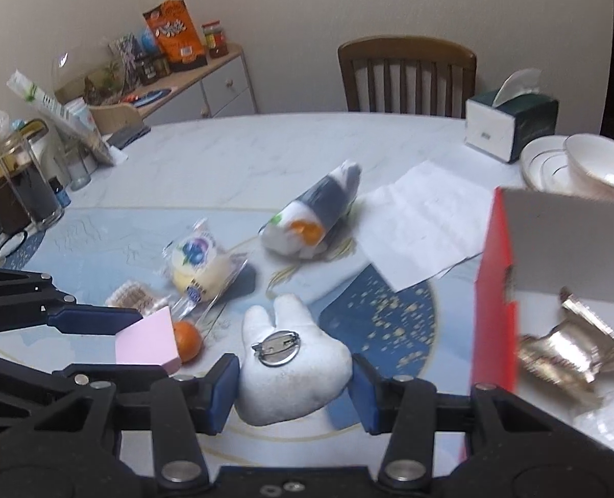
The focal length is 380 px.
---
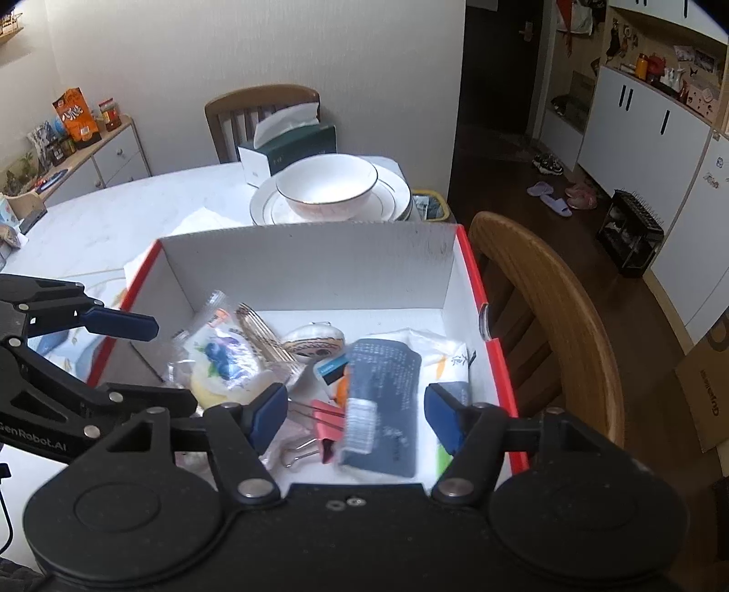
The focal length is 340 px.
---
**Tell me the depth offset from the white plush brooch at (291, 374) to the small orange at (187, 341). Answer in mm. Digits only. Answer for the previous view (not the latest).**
175

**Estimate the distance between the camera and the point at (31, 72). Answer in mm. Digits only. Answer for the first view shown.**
777

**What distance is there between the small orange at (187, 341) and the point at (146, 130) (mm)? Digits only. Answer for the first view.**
664

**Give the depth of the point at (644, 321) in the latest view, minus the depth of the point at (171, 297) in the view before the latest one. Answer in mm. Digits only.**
894

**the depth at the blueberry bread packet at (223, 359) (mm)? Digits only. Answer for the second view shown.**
217

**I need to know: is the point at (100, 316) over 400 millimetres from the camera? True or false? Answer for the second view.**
False.

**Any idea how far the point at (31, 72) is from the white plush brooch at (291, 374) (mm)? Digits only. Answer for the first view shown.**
1145

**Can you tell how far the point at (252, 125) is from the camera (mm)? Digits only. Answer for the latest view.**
1109

